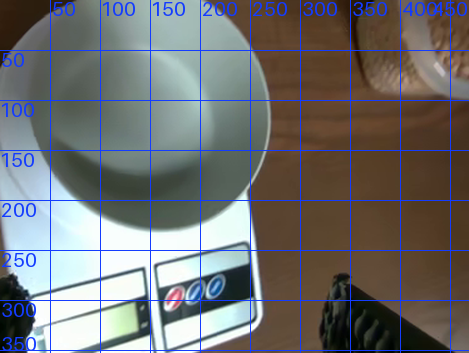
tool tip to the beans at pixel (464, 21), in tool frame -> 0.247 m right, 0.028 m up and 0.299 m forward.
